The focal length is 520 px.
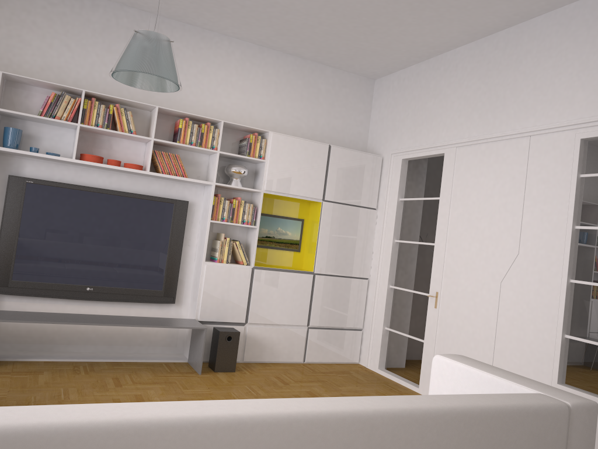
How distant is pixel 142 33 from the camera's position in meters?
3.29

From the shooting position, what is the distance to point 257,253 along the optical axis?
5827mm

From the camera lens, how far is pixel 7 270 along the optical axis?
4.67 metres

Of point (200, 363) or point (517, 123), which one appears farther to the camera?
point (200, 363)

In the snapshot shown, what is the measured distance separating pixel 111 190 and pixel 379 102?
11.1ft

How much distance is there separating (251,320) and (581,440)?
3.82 meters

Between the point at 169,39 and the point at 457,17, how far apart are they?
8.74ft

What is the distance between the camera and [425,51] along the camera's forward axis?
550 centimetres

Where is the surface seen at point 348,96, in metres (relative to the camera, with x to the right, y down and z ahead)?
(0.61, -1.46, 6.45)

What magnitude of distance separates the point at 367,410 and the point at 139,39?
8.80 ft

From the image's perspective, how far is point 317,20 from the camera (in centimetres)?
506

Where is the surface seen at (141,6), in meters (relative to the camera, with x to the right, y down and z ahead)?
(-1.60, -2.10, 5.25)

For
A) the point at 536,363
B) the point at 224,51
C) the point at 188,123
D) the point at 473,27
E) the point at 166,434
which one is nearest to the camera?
the point at 166,434

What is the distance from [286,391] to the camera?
15.1 feet

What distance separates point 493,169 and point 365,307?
7.64 ft

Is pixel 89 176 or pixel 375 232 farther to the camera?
pixel 375 232

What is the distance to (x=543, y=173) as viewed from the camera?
13.7ft

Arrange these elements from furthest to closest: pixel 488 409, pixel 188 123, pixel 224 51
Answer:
pixel 224 51 → pixel 188 123 → pixel 488 409

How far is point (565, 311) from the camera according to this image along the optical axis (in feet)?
12.7

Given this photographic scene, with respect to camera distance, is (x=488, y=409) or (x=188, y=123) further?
(x=188, y=123)

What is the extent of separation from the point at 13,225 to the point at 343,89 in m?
3.94

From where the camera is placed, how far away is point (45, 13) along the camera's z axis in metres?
4.95

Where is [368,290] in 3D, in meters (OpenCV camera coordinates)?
(0.82, 0.91, 6.14)
